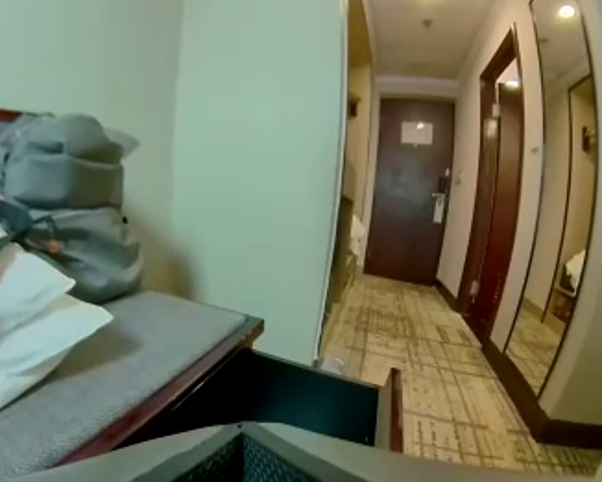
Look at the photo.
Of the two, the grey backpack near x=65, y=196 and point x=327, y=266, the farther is point x=327, y=266.
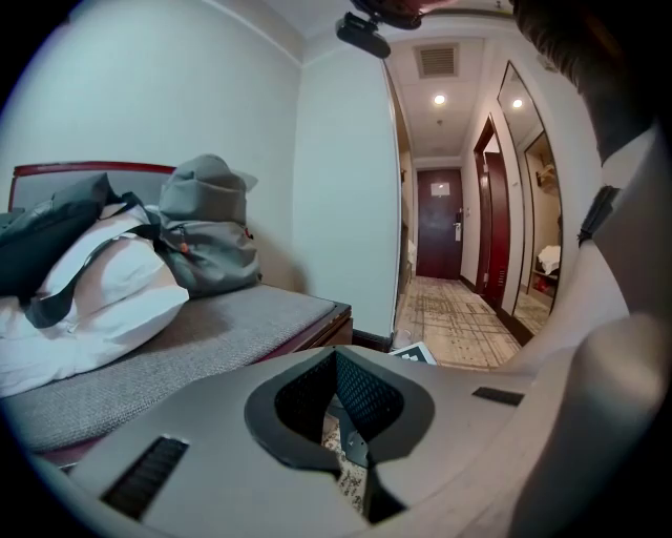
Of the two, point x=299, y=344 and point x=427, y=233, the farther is point x=427, y=233.
